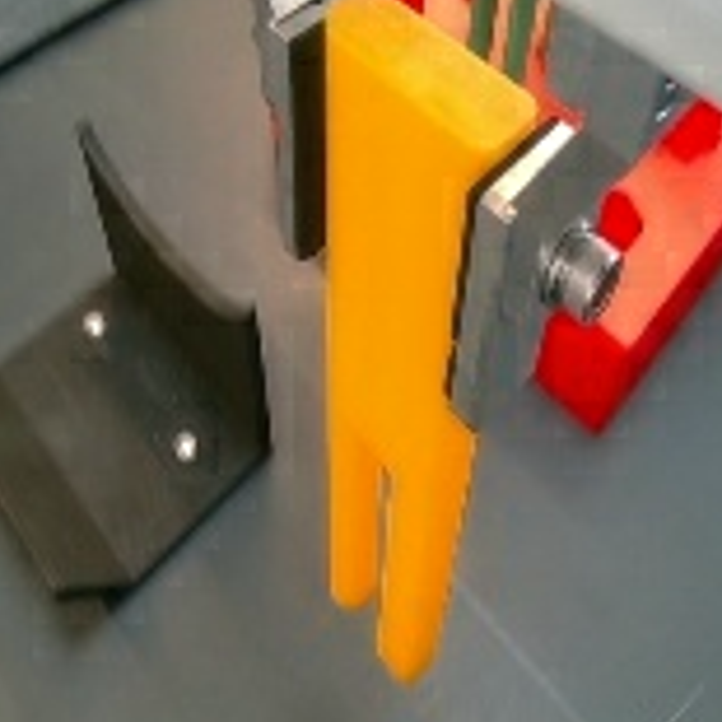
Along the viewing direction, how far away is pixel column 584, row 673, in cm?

29.0

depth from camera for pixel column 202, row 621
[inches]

11.7

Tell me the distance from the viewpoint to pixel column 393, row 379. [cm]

15.8

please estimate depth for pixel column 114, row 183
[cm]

33.2

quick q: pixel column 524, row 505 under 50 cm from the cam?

yes

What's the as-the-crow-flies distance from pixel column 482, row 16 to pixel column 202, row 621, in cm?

23.5

